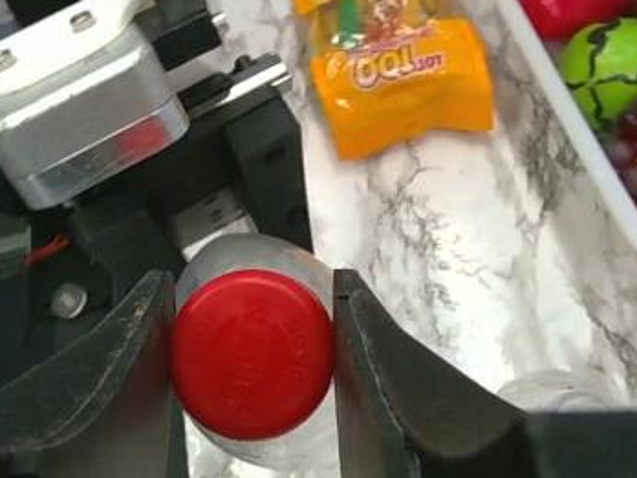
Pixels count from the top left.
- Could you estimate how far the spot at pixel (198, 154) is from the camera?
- 21.7 cm
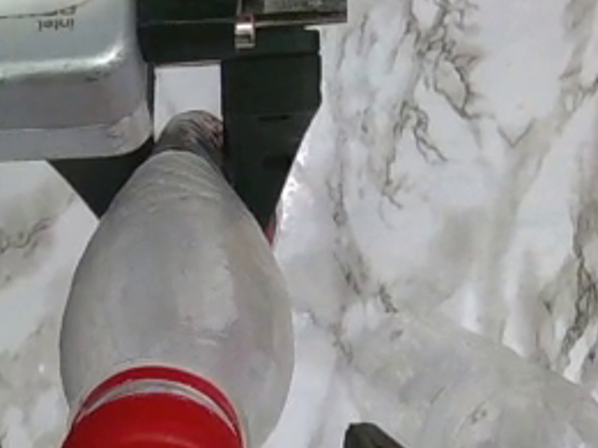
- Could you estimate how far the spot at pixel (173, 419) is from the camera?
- 14.0 cm
